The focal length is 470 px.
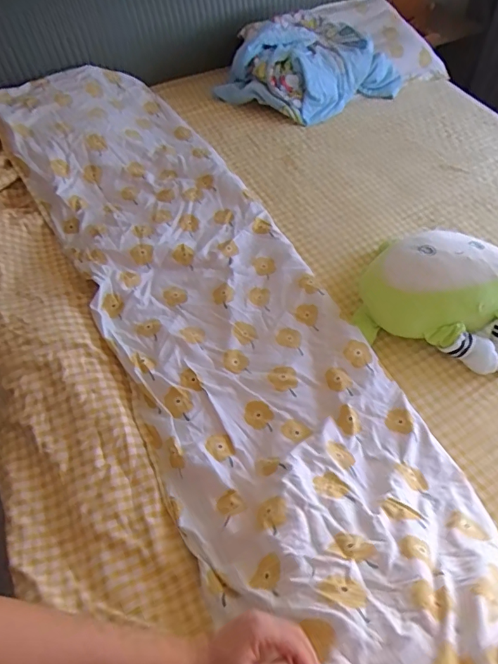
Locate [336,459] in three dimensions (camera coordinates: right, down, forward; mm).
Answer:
(153, 223, 814)

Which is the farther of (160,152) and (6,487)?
(160,152)

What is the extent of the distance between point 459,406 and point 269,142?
39.54 inches

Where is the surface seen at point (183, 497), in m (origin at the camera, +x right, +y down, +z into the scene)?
(-0.116, 0.293, 0.834)

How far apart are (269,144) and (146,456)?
3.507 feet

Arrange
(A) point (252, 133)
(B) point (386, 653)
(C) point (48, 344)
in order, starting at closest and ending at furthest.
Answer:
1. (B) point (386, 653)
2. (C) point (48, 344)
3. (A) point (252, 133)

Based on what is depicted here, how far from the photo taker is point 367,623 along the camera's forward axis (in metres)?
0.48

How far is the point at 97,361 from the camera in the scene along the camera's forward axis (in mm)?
960

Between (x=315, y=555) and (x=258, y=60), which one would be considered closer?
(x=315, y=555)

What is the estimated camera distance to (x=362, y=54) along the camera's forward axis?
5.252 ft

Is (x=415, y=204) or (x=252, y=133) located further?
(x=252, y=133)

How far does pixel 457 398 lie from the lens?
0.95m

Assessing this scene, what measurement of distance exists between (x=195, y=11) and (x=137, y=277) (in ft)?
4.47

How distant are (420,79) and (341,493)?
1.58m

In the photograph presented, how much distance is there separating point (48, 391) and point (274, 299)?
51.7cm

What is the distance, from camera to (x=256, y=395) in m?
0.94

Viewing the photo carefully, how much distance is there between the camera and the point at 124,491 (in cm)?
81.1

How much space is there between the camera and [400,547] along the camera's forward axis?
0.59 metres

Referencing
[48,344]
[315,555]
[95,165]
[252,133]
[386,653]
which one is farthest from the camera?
[252,133]

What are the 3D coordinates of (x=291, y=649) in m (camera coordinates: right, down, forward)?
(0.038, 0.281, 0.412)

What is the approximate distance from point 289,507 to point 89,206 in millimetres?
952

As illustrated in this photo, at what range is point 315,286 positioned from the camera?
110.1 cm

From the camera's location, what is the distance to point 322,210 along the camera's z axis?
131.1cm
